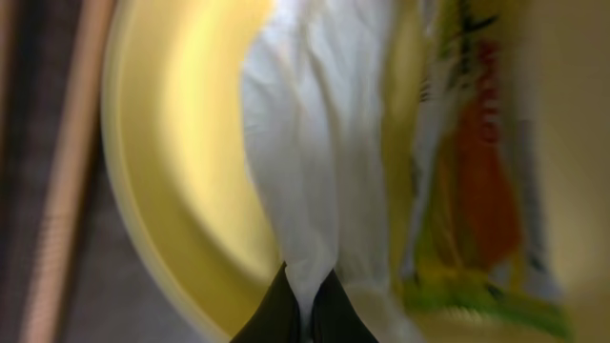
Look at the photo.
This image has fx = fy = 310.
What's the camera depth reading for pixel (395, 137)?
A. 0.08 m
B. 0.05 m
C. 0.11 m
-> C
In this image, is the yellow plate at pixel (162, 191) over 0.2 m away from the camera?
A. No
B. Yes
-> A
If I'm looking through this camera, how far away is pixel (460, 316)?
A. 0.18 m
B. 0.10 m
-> B
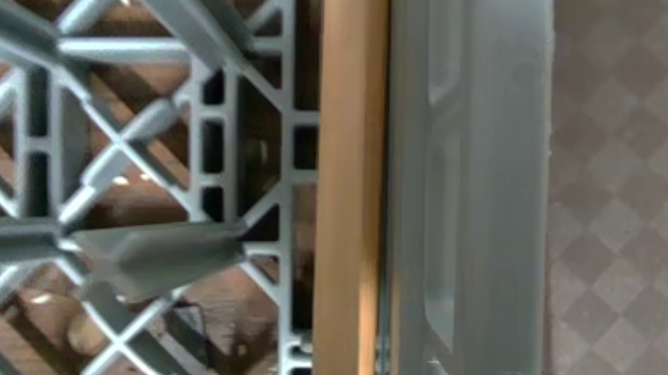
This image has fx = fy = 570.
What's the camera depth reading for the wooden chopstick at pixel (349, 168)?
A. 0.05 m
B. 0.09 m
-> B
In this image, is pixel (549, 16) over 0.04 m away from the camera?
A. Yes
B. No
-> A
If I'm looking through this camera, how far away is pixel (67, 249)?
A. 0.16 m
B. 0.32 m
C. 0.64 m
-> A
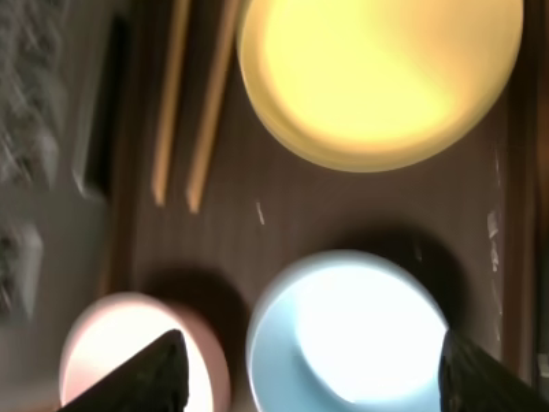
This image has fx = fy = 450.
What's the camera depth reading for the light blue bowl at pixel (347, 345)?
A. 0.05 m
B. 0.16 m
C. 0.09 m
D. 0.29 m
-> D
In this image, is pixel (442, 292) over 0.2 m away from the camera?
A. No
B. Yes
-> B
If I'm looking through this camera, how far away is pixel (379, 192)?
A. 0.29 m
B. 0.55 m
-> A
